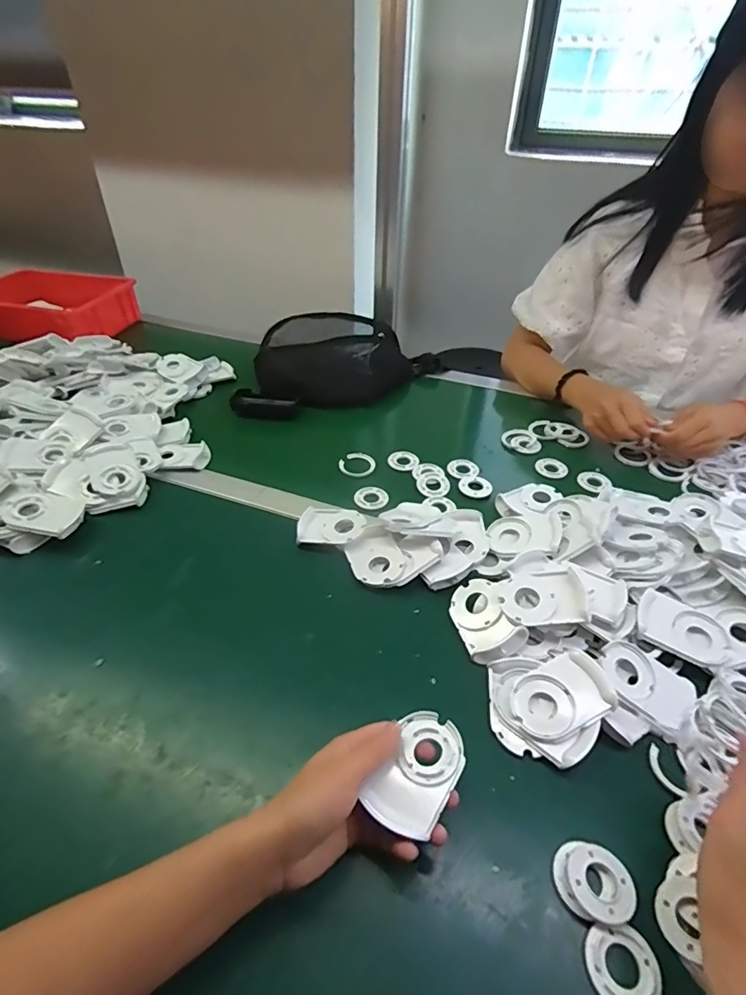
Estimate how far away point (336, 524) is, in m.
0.608
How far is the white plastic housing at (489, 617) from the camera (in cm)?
50.3
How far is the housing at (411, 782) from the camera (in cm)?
36.0
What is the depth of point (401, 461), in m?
0.742
